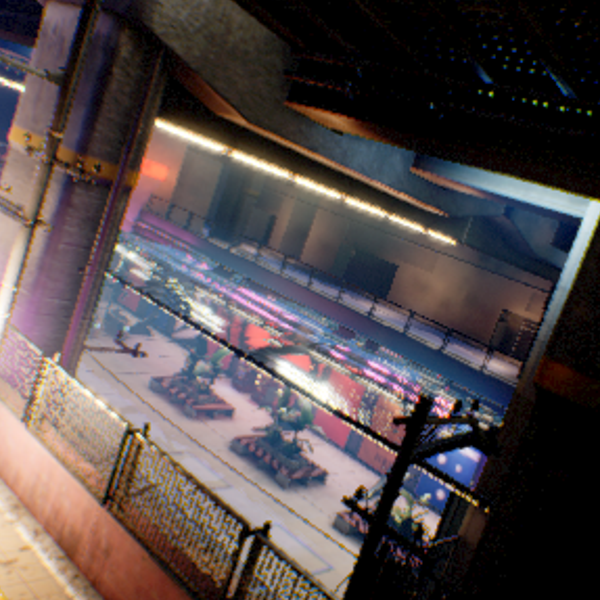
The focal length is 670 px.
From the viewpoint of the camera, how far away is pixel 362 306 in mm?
48322

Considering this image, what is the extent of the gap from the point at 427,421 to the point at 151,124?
946 centimetres

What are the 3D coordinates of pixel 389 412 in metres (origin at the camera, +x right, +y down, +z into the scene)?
(4.69, 5.84, 33.86)

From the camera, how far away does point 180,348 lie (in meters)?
45.6

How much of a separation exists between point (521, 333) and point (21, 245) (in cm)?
4861

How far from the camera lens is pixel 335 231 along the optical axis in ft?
217

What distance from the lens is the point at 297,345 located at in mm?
23792

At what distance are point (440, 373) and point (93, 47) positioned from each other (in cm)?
2252

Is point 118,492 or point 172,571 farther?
point 118,492

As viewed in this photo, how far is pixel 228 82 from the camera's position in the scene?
15.4 m

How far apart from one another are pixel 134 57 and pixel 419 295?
46317mm

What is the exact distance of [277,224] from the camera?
7139 centimetres

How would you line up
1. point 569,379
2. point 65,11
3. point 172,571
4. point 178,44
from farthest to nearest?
point 65,11
point 178,44
point 172,571
point 569,379

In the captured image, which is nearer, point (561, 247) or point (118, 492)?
point (118, 492)

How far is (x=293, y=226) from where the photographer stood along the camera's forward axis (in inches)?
2795

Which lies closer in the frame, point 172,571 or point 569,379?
point 569,379

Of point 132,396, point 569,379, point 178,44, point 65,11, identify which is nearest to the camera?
point 569,379

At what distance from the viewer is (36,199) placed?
10231mm

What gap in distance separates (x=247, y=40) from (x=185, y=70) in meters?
1.56

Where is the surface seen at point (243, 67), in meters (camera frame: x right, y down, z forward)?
(-1.17, -5.14, 15.47)

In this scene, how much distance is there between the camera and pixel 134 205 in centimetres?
5106

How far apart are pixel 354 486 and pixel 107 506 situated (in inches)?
927

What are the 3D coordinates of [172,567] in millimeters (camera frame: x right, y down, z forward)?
(-1490, 3220, 8186)
